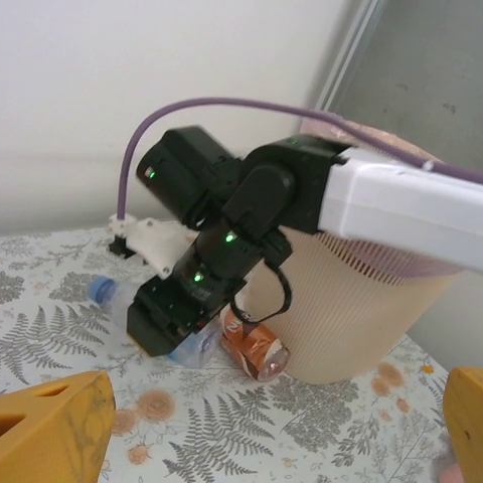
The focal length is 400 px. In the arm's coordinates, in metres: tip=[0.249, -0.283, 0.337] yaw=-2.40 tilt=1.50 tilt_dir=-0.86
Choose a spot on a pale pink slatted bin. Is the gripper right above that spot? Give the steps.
Pale pink slatted bin: pixel (360, 292)
Spot straight below the gripper: below the picture
Gap right in the picture ≈ 0.158 m
Gap up in the picture ≈ 0.296 m
Picture right, in the arm's axes = (cos(yaw), sin(yaw)) = (cos(-2.40), sin(-2.40)) = (-0.737, -0.675)
Picture up, in the arm's axes = (-sin(yaw), cos(yaw)) = (0.675, -0.737)
Move = gap right × picture right + gap up × picture up = 0.158 × (-0.737, -0.675) + 0.296 × (0.675, -0.737) = (0.083, -0.325) m
Target = tip + move = (0.249, -0.283) + (0.083, -0.325) = (0.332, -0.608) m
Length of the move = √(0.083² + (-0.325)²) = 0.335 m
Lined up (within 0.02 m)? 0.335 ≥ 0.02, so no
